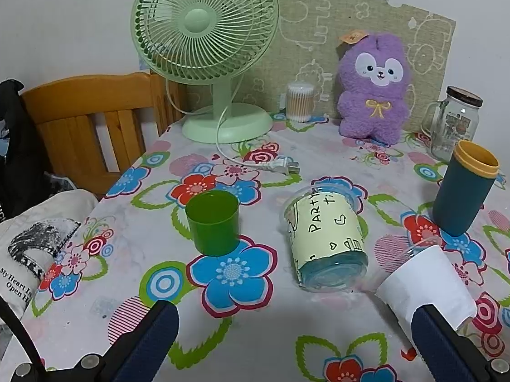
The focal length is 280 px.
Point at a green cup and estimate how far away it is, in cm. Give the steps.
Position in the image: (211, 212)
Edges: (212, 189), (212, 255)
Size in the image = 255 − 189 = 66 px
Physical size ≈ 6.7 cm
Depth = focal length × physical size ÷ size in the image = 280 × 6.7 ÷ 66 = 28.4 cm
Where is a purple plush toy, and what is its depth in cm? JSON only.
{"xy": [375, 75], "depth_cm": 43.6}
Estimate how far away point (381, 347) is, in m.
0.21
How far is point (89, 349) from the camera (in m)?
0.17
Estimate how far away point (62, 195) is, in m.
0.48
